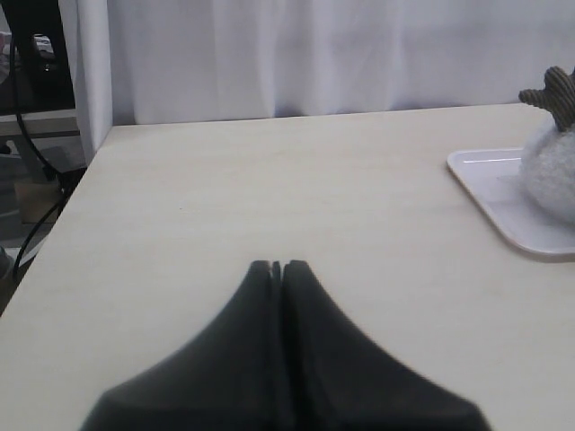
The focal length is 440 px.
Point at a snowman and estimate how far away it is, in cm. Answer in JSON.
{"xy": [548, 159], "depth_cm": 42.3}
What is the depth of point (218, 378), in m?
0.06
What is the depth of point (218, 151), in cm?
60.8
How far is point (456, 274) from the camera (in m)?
0.39
